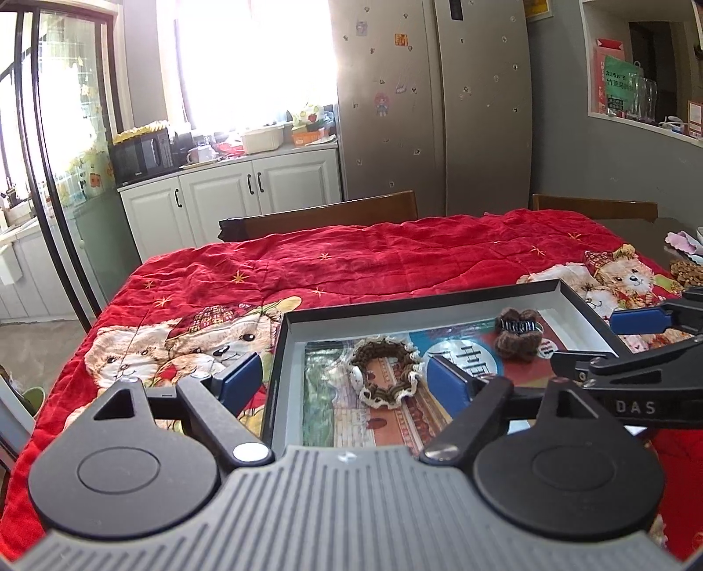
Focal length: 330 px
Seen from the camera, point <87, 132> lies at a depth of 1.39 meters.
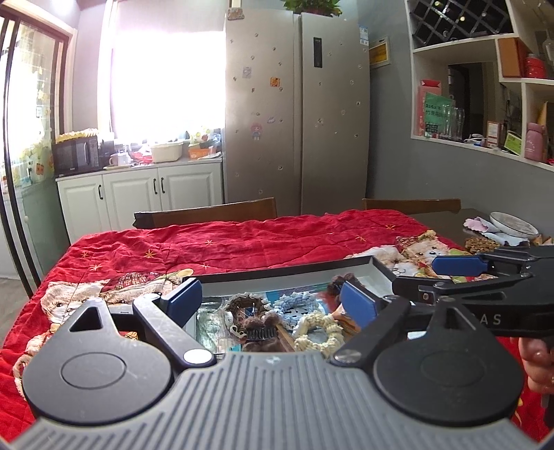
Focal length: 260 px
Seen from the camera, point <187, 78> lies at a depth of 1.87 meters.
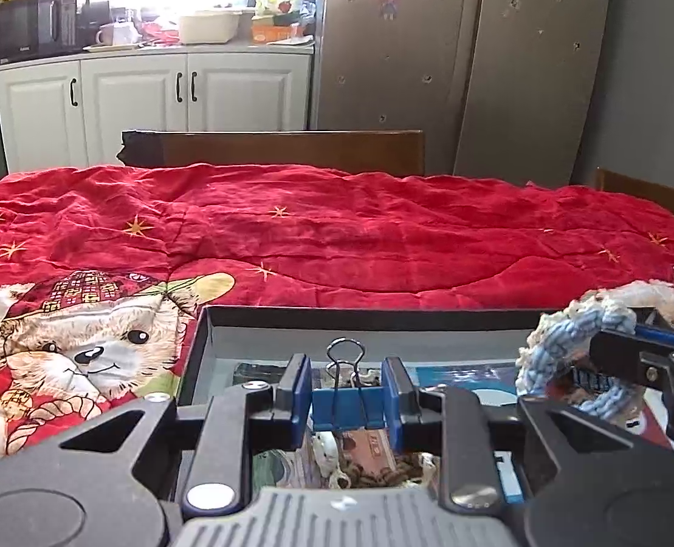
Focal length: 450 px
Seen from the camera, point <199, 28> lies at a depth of 1.48 meters.
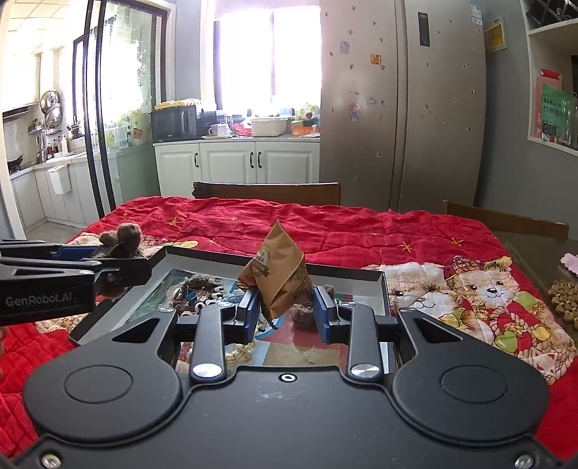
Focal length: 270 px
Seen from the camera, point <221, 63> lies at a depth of 2.02 meters.
